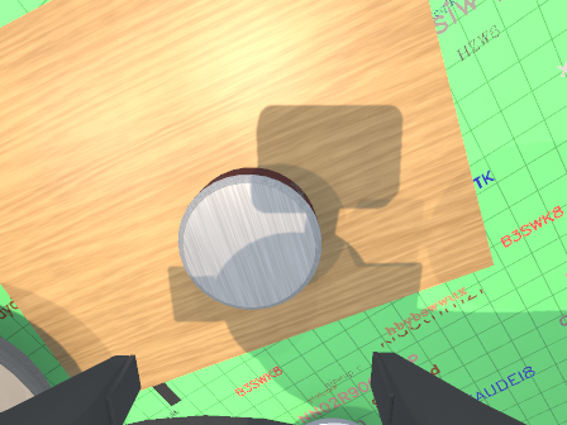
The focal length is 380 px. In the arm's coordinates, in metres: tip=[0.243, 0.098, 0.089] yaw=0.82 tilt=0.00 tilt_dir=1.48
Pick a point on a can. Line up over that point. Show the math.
Can: at (251, 239)
Spot straight below the gripper: (267, 245)
Offset right in the picture ~ -0.010 m
Offset up in the picture ~ 0.003 m
Picture right, in the arm's axes = (cos(yaw), sin(yaw)) = (cos(0.82), sin(0.82)) = (0.682, 0.731)
Picture up, in the arm's axes = (-sin(yaw), cos(yaw)) = (-0.731, 0.682)
Move = offset right * picture right + offset up * picture up = -0.010 * (0.682, 0.731) + 0.003 * (-0.731, 0.682) = (-0.009, -0.005) m
Goal = tip + move = (0.243, 0.098) + (-0.009, -0.005) = (0.234, 0.093) m
Length of the move = sqrt((-0.009)**2 + (-0.005)**2) = 0.010 m
Already lined up (within 0.02 m)? 0.010 < 0.02, so yes
